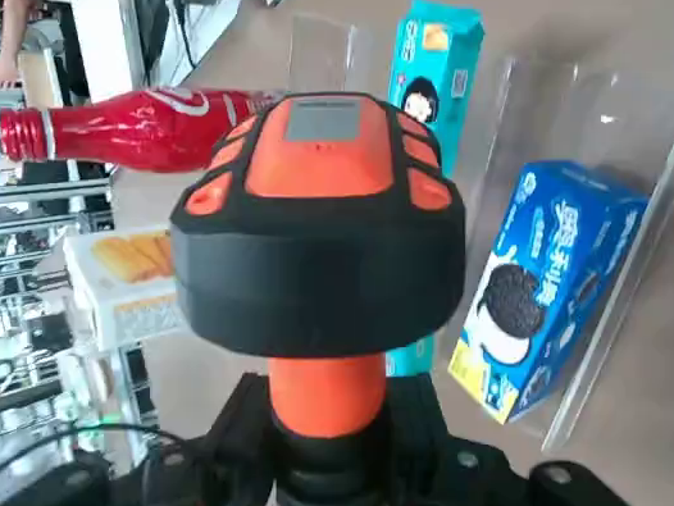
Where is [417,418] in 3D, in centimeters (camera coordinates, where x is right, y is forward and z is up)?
(1.9, 11.9, -4.0)

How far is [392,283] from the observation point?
0.270 ft

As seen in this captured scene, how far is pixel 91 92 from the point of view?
1.519 metres

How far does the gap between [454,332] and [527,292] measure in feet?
0.327

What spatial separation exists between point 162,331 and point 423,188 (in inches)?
10.92

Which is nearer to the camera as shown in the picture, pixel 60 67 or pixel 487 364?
pixel 487 364

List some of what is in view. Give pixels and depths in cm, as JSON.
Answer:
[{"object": "red Coca-Cola bottle", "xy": [146, 130], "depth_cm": 28.5}, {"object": "dark blue packet", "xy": [545, 287], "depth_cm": 29.8}, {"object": "barcode scanner", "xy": [320, 217], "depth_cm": 8.2}]

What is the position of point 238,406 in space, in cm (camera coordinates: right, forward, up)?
(-2.4, 12.6, -3.8)

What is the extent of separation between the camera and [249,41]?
0.715 metres

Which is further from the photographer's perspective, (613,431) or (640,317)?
(613,431)

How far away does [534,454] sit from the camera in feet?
1.434

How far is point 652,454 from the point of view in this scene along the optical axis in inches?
13.71

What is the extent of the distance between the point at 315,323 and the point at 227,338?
16mm

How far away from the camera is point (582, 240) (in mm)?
274

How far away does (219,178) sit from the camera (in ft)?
0.328

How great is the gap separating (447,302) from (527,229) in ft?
0.775

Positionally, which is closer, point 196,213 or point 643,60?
point 196,213

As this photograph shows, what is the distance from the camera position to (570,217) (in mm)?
276
